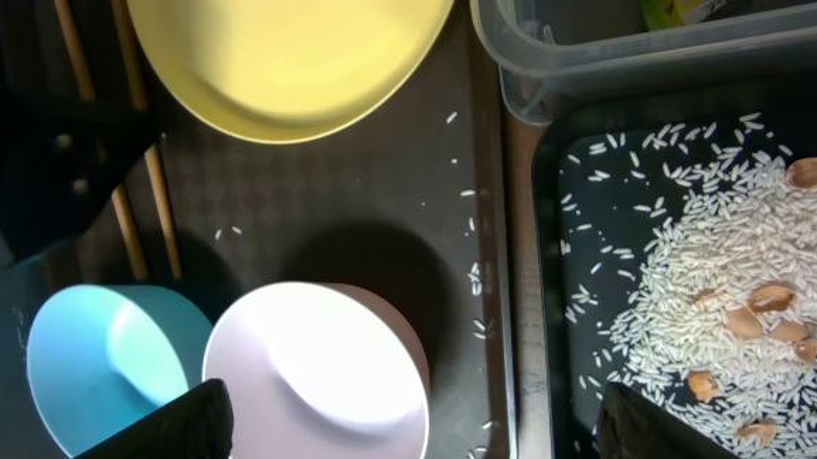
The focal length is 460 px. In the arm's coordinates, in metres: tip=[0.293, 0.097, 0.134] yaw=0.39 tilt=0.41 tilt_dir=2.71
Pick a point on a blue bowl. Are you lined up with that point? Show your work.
Blue bowl: at (119, 337)
Where the gripper would land: (490, 287)
Error right in the image ≈ -0.235 m
Error up in the image ≈ -0.048 m
Image right, in the arm's axes = (cos(yaw), sin(yaw)) = (cos(0.39), sin(0.39)) = (0.925, 0.380)
Image up, in the arm's axes = (-sin(yaw), cos(yaw)) = (-0.380, 0.925)
Move = error right × image right + error up × image up = -0.235 × (0.925, 0.380) + (-0.048) × (-0.380, 0.925) = (-0.199, -0.134) m
Target = tip + move = (0.293, 0.097) + (-0.199, -0.134) = (0.094, -0.037) m
Distance to move = √((-0.199)² + (-0.134)²) = 0.240 m
Lined up (within 0.02 m)? 0.240 ≥ 0.02, so no
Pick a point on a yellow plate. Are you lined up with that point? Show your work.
Yellow plate: at (279, 68)
Where the gripper would land: (490, 287)
Error right in the image ≈ -0.113 m
Error up in the image ≈ 0.110 m
Image right, in the arm's axes = (cos(yaw), sin(yaw)) = (cos(0.39), sin(0.39)) = (0.925, 0.380)
Image up, in the arm's axes = (-sin(yaw), cos(yaw)) = (-0.380, 0.925)
Move = error right × image right + error up × image up = -0.113 × (0.925, 0.380) + 0.110 × (-0.380, 0.925) = (-0.146, 0.059) m
Target = tip + move = (0.293, 0.097) + (-0.146, 0.059) = (0.147, 0.156) m
Distance to move = √((-0.146)² + 0.059²) = 0.157 m
Lined up (within 0.02 m)? 0.157 ≥ 0.02, so no
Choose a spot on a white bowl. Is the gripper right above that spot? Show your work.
White bowl: at (317, 359)
Where the gripper would land: (490, 287)
Error right in the image ≈ -0.096 m
Error up in the image ≈ -0.048 m
Image right, in the arm's axes = (cos(yaw), sin(yaw)) = (cos(0.39), sin(0.39)) = (0.925, 0.380)
Image up, in the arm's axes = (-sin(yaw), cos(yaw)) = (-0.380, 0.925)
Move = error right × image right + error up × image up = -0.096 × (0.925, 0.380) + (-0.048) × (-0.380, 0.925) = (-0.071, -0.081) m
Target = tip + move = (0.293, 0.097) + (-0.071, -0.081) = (0.222, 0.016) m
Distance to move = √((-0.071)² + (-0.081)²) = 0.108 m
Lined up (within 0.02 m)? 0.108 ≥ 0.02, so no
